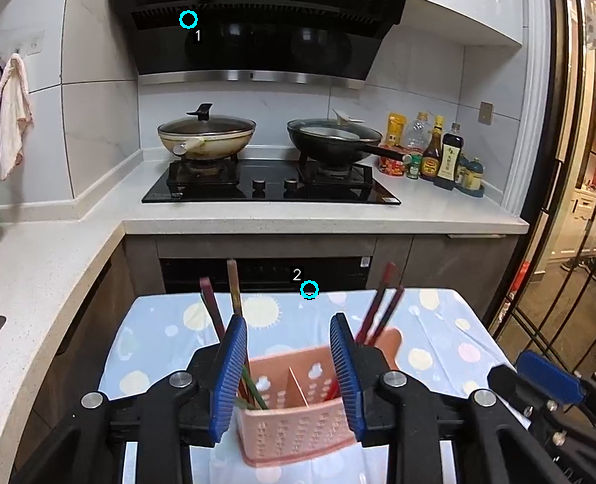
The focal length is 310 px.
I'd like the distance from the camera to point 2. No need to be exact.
88 centimeters
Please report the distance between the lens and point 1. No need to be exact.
76 centimeters
